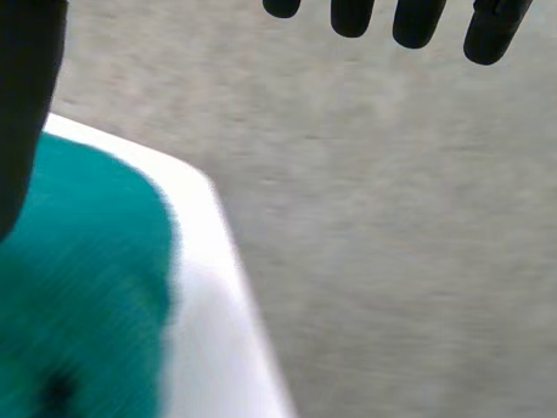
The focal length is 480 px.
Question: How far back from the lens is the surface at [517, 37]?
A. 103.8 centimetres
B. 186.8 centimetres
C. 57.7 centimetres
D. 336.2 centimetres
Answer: C

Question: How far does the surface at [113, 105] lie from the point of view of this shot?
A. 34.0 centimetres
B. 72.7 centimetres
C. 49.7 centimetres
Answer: C

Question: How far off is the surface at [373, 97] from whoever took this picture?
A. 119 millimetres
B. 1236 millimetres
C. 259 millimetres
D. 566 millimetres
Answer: D

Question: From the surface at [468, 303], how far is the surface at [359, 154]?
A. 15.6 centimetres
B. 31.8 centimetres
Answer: B

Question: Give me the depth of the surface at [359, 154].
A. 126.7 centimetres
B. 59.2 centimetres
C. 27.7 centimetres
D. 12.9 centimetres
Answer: B

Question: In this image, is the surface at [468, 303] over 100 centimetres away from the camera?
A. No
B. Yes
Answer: A

